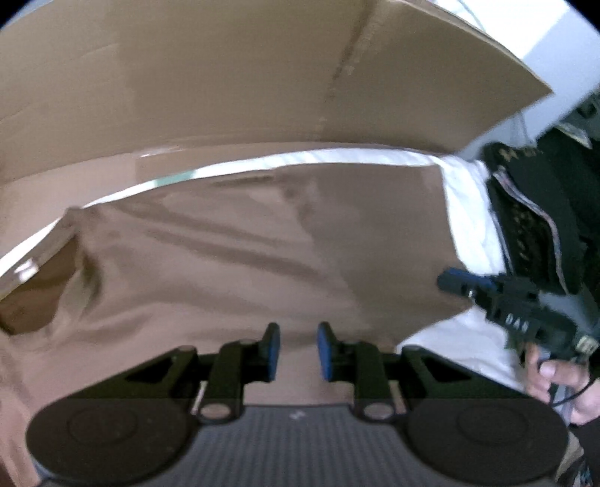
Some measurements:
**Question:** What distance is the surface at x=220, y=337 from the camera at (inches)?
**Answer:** 8.0

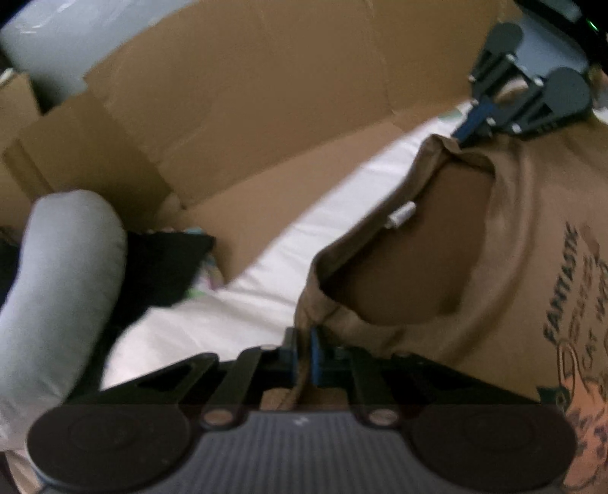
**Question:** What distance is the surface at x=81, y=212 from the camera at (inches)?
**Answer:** 6.4

